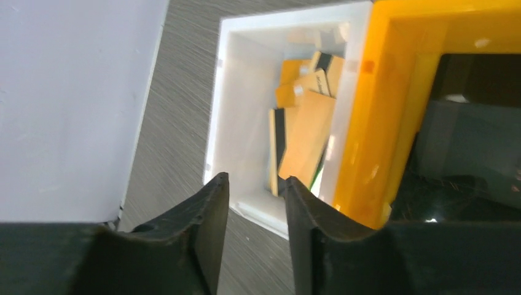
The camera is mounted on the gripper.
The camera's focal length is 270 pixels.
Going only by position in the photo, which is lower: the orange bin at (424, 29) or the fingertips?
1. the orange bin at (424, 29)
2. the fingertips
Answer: 2.
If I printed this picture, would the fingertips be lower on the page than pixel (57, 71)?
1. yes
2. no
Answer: 1.
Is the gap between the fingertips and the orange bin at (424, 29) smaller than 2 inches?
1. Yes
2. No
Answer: 2.
